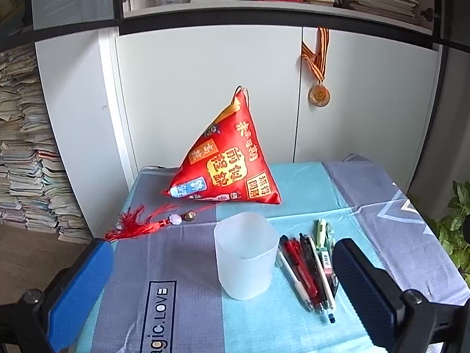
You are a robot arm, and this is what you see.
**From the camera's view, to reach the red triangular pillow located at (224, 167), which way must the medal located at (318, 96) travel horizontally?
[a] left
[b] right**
a

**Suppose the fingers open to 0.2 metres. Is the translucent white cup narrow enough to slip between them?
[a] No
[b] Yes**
b

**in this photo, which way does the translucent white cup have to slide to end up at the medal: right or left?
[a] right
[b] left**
a

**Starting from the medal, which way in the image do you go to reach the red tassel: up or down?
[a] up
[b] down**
b

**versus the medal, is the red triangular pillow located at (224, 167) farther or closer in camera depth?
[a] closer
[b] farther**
a

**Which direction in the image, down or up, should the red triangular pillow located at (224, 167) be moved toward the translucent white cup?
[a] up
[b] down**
b

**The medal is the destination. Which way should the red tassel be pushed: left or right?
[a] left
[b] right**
b

